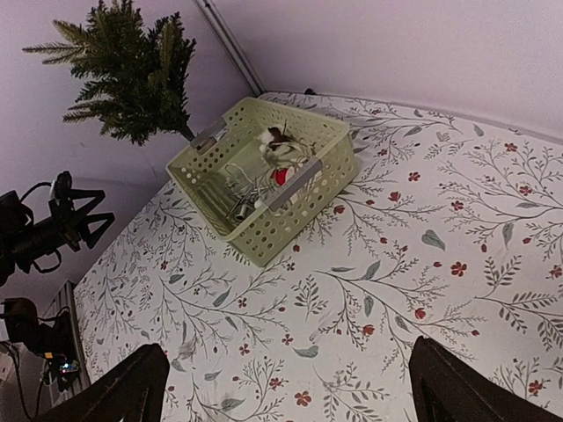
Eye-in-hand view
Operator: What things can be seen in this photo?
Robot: A floral tablecloth, a plastic basket with small items in it, a green artificial tree, black robot parts and a plain wall.
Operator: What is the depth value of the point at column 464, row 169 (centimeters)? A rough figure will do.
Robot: Looks like 33 cm.
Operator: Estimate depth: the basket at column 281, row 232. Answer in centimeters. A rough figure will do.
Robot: 37 cm, roughly.
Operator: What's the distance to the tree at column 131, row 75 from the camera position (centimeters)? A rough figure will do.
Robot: Roughly 40 cm.
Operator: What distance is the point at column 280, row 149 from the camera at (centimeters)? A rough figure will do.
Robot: I'd say 50 cm.
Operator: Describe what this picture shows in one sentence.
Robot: A wrist or gripper camera looks down at a table with a floral cloth, where a pale plastic basket holding small items sits beside a green artificial tree, with a black robotic gripper visible at the left.
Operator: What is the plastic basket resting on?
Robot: A table covered with a floral cloth
